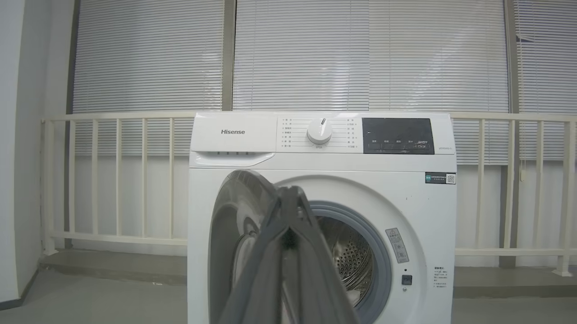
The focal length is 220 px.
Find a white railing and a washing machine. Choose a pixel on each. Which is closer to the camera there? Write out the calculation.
White railing: pixel (481, 250), depth ≈ 124.8 cm
Washing machine: pixel (369, 161), depth ≈ 47.2 cm
Depths: 47.2 < 124.8
Answer: washing machine
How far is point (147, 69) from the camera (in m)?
1.186
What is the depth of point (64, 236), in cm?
114.5
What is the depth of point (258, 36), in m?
1.167
